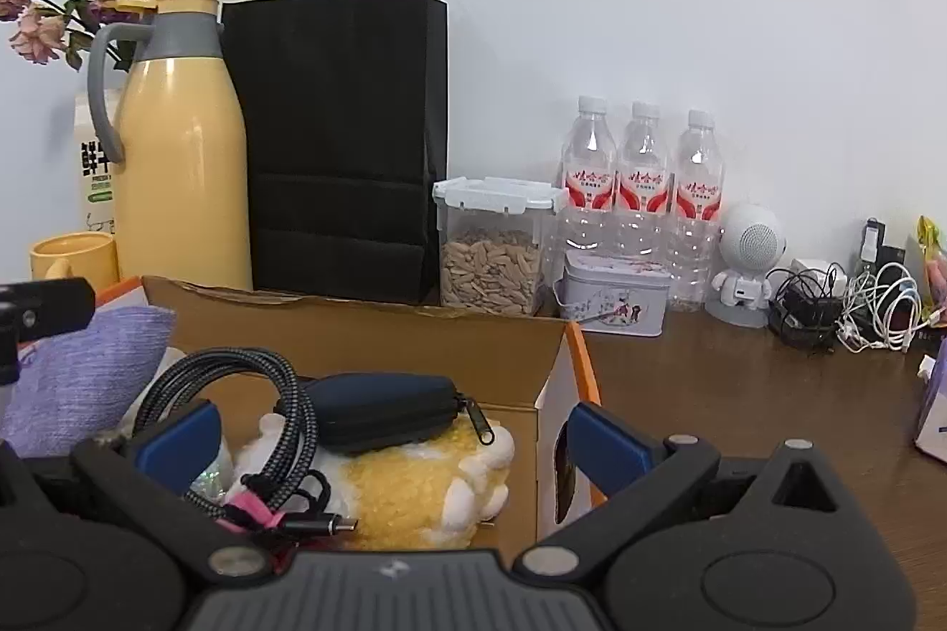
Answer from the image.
<question>Ignore everything else; how wide is the navy zip case at (388, 410)? Give it in centimetres. Number only.</question>
<answer>3.3</answer>
<question>I'd like the distance from the camera to the open cardboard box at (366, 328). Give it in centimetres. Number only.</question>
<answer>36.1</answer>
<question>quick check: the worktop at (718, 406) or the yellow plush toy at (417, 485) closer to cam?</question>
<answer>yellow plush toy</answer>
<question>Need to know how long the navy zip case at (388, 410) is before moving on. Give it in centimetres. Number only.</question>
<answer>6.8</answer>
